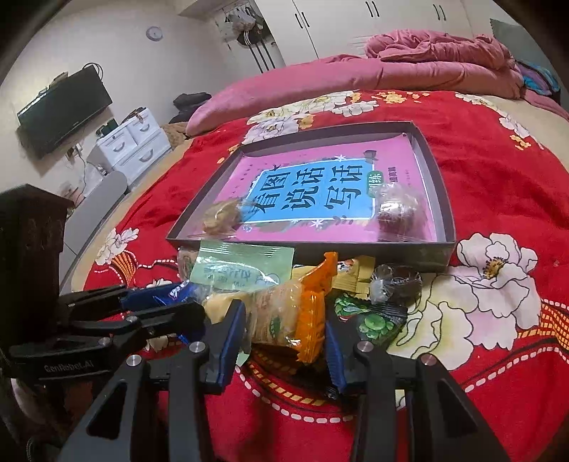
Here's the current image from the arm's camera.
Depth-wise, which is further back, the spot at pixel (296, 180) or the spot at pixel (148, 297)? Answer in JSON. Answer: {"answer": "spot at pixel (296, 180)"}
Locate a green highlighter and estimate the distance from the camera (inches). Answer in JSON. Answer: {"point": null, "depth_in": null}
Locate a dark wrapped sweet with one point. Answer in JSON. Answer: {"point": [395, 281]}
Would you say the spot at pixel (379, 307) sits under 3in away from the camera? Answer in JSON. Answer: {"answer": false}
